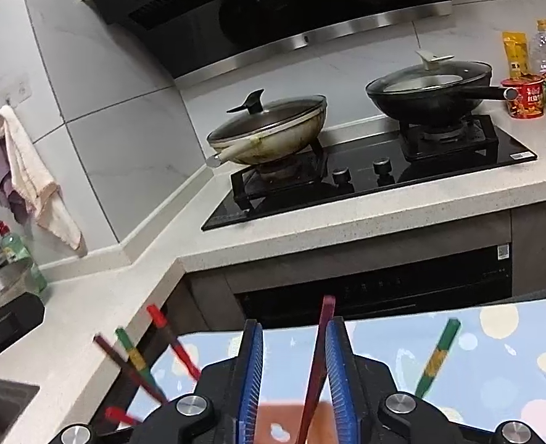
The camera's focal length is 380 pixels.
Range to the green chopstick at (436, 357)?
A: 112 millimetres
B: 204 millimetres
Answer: B
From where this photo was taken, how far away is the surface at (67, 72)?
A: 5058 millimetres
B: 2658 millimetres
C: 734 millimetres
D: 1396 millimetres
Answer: C
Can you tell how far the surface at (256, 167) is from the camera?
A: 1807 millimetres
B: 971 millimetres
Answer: B
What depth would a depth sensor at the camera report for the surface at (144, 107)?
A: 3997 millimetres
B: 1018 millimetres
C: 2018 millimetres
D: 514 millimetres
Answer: B
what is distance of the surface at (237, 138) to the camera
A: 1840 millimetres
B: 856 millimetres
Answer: B
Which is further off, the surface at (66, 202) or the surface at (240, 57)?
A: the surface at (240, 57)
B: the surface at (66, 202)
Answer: A
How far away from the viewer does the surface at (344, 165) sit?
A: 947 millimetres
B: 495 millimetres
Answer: A
